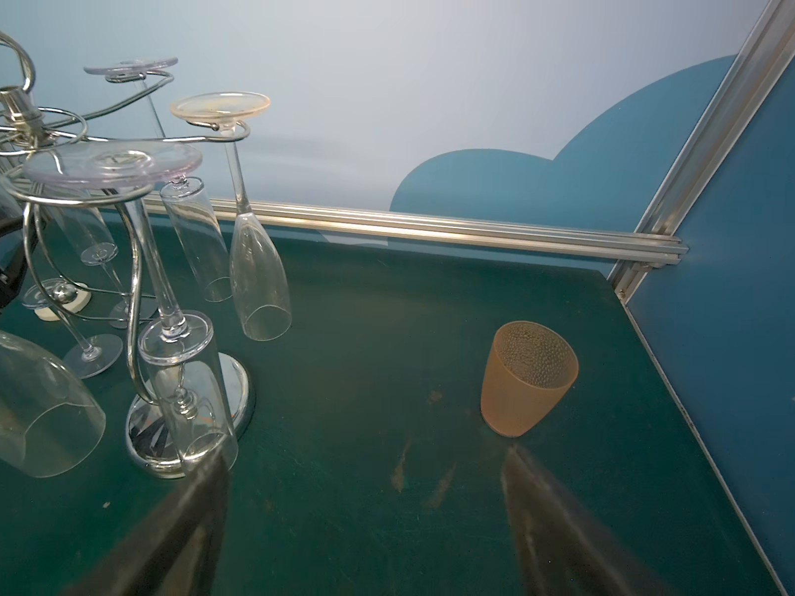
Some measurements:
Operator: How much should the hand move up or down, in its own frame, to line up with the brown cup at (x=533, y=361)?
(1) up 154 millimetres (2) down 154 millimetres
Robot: (2)
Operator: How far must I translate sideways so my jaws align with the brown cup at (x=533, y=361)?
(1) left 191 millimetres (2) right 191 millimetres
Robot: (2)
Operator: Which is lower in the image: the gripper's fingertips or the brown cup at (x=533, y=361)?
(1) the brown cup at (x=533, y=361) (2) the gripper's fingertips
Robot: (2)
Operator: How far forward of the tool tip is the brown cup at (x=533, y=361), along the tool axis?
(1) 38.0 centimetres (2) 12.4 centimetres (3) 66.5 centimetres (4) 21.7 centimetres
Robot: (4)
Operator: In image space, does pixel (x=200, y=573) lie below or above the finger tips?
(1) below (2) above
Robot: (1)
